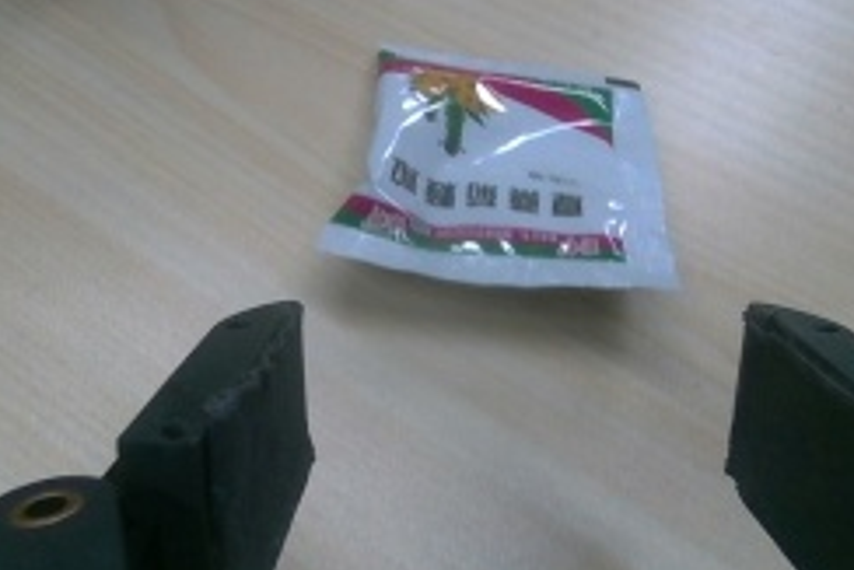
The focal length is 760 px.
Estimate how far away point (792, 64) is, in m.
0.215
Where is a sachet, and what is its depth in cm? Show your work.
Position in the image: (505, 176)
Edges: (369, 156), (664, 197)
Span in the image = √((664 - 369)² + (197 - 156)²) = 298 px
Real span ≈ 6.6 cm
Depth = focal length × real span / span in the image = 760 × 6.6 / 298 = 16.8 cm
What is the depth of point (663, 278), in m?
0.149
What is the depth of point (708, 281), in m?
0.170
